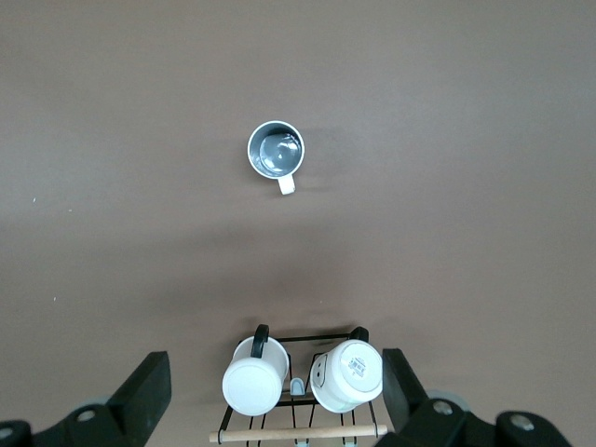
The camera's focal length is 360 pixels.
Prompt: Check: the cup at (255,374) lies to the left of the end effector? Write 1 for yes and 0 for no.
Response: 1

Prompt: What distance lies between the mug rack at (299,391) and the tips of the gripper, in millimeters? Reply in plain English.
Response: The gap between the jaw tips and the mug rack at (299,391) is about 413 mm.

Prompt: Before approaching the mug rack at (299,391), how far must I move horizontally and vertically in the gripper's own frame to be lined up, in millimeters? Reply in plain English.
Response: Aligning the claw with the mug rack at (299,391) in the gripper's frame takes 13 mm right and 228 mm down.

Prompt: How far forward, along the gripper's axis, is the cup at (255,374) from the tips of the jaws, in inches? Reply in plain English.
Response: Counting only the direction the gripper points, the cup at (255,374) is ahead of the jaw tips by 13.3 in.

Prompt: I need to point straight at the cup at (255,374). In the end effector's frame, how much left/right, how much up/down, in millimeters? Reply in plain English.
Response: To line the gripper up with the cup at (255,374) in its own frame, it should move 51 mm left and 198 mm down.

